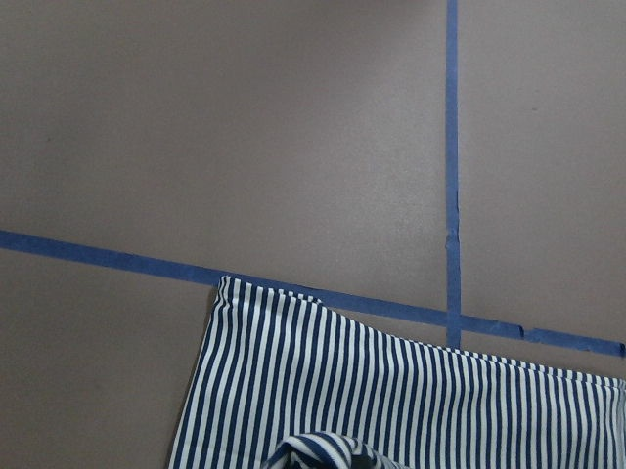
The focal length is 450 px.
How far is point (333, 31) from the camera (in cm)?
35.2
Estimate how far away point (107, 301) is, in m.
0.249
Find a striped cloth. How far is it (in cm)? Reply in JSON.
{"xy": [288, 366], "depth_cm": 25.4}
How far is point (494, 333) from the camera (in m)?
0.290
